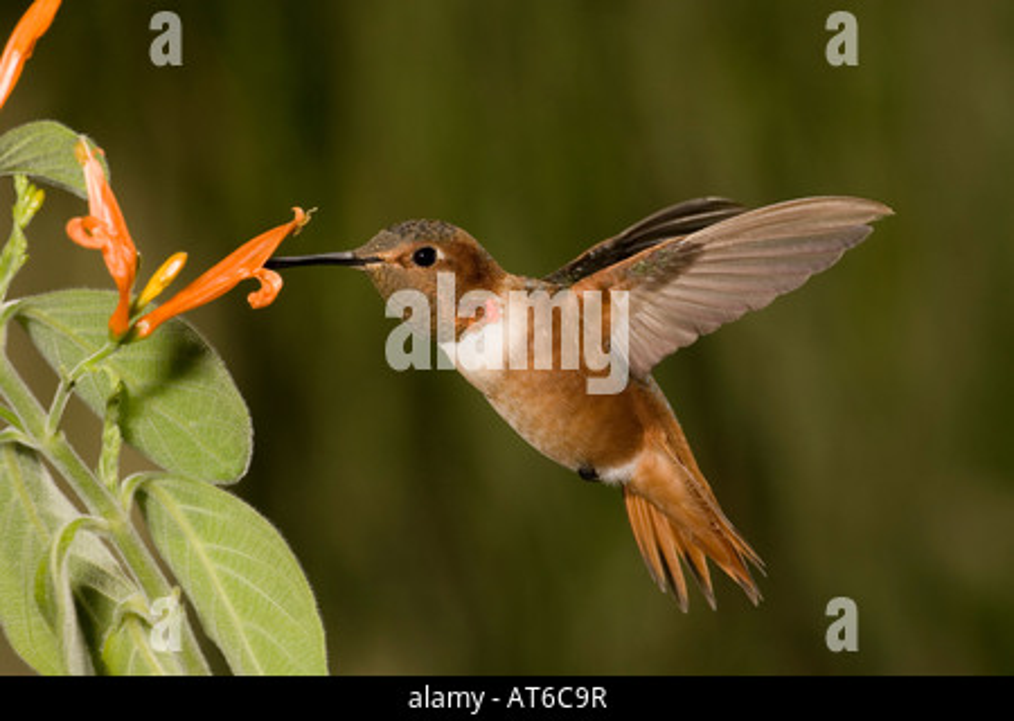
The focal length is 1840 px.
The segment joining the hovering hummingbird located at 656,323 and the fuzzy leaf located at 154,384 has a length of 7 cm.
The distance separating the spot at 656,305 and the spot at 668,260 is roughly 1 cm.
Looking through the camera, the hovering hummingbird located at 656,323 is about 27 cm away.
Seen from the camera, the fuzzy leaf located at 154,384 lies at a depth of 25 cm.
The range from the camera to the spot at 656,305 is 27 cm.
